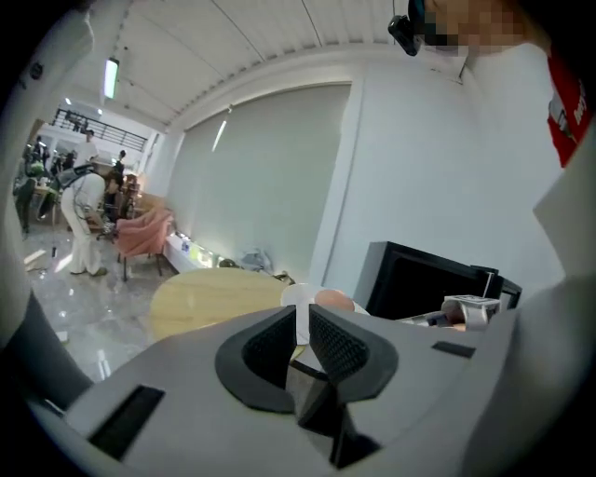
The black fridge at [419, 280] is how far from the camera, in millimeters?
314
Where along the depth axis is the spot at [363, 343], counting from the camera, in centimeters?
5.5
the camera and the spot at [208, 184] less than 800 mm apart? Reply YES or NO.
NO
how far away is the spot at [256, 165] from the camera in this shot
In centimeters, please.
125.2
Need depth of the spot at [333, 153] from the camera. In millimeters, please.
961
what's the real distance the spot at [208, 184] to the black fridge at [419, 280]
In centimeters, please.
210.0
